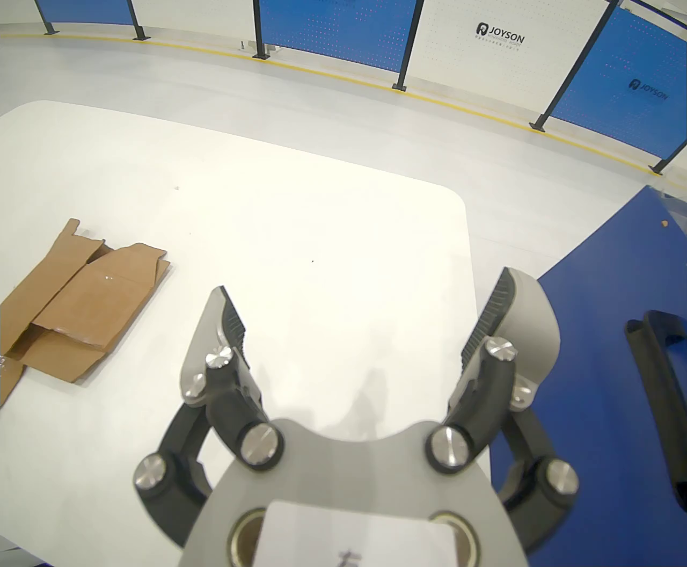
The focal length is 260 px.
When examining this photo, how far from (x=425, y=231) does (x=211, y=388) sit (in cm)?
39.5

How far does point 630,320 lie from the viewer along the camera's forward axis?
206 mm

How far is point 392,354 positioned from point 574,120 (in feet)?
10.291

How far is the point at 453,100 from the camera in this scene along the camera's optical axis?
8.022 feet

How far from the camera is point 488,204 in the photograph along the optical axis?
5.648 ft

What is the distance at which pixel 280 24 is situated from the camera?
229.5cm

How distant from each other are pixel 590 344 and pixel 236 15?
3.591 metres

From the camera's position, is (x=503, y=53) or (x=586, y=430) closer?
(x=586, y=430)

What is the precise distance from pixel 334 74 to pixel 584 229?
2593mm

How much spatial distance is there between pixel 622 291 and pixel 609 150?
3.331 meters

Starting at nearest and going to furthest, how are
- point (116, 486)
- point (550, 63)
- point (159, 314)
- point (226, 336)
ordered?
1. point (226, 336)
2. point (116, 486)
3. point (159, 314)
4. point (550, 63)

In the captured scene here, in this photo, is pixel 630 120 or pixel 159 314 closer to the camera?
pixel 159 314

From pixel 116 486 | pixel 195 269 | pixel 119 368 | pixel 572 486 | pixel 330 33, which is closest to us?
pixel 572 486

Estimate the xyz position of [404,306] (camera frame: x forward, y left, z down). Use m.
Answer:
(0.333, -0.068, 0.041)

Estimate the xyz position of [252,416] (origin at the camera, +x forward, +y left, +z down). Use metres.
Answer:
(0.068, 0.027, 0.038)

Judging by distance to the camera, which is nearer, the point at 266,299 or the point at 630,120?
the point at 266,299

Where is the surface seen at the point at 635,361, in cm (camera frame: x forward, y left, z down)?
(19.5, -22.2, 6.8)

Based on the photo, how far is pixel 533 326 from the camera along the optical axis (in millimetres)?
81

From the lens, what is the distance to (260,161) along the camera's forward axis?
0.462 metres

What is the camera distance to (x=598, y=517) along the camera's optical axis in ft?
0.543

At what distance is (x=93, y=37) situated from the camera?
2445 millimetres

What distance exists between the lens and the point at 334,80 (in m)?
2.505

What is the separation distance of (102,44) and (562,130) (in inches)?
187.05
